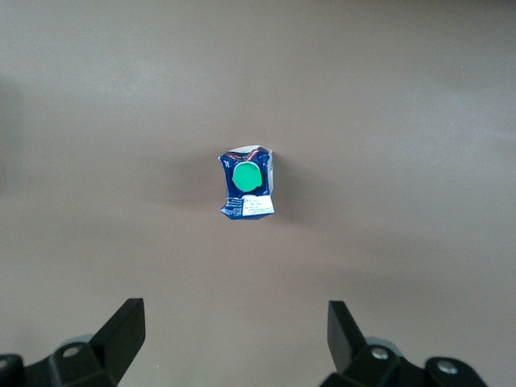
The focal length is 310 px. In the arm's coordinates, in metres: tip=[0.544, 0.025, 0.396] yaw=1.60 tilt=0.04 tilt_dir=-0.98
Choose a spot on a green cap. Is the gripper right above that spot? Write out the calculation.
Green cap: pixel (246, 173)
Going straight down, the gripper lands at: (255, 221)
Error right in the image ≈ -0.009 m
Error up in the image ≈ 0.056 m
Image right, in the arm's axes = (cos(yaw), sin(yaw)) = (cos(1.60), sin(1.60)) = (-0.029, 1.000)
Image up, in the arm's axes = (-sin(yaw), cos(yaw)) = (-1.000, -0.029)
Move = error right × image right + error up × image up = -0.009 × (-0.029, 1.000) + 0.056 × (-1.000, -0.029) = (-0.056, -0.011) m
New position = tip + move = (0.544, 0.025) + (-0.056, -0.011) = (0.488, 0.014) m
Length of the move = √((-0.056)² + (-0.011)²) = 0.057 m
Lined up (within 0.02 m)? 0.057 ≥ 0.02, so no
